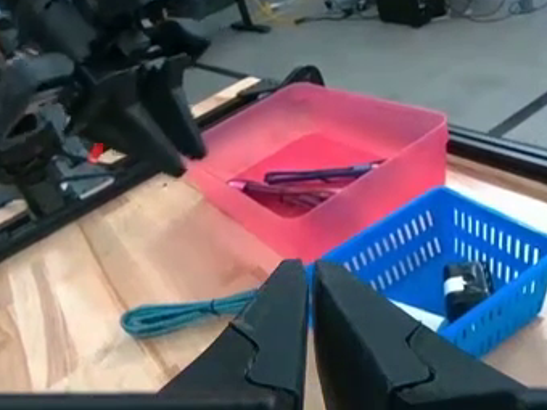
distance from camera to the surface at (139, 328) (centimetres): 45
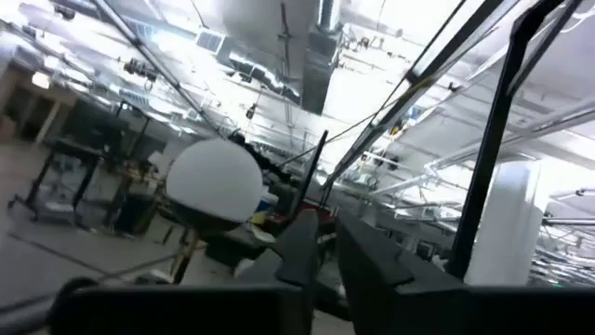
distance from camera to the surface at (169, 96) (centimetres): 406
